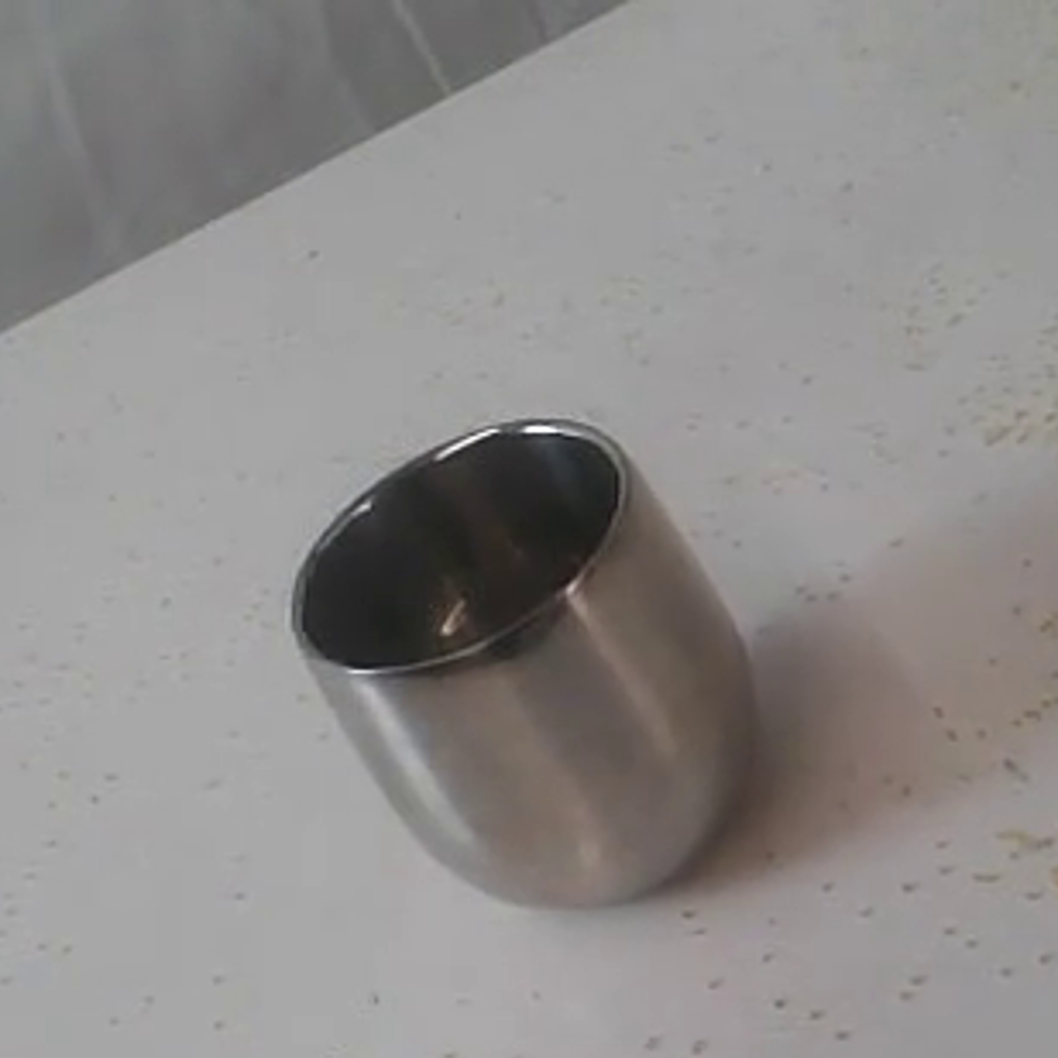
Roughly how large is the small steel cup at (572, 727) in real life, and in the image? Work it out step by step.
Actual size ≈ 9.3 cm
Edge pixels: (407, 464), (666, 877)
Size in pixels = sqrt((666 - 407)^2 + (877 - 464)^2) = 487 px
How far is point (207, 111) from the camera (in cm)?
72.3
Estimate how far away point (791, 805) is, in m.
0.333
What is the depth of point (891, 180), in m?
0.493
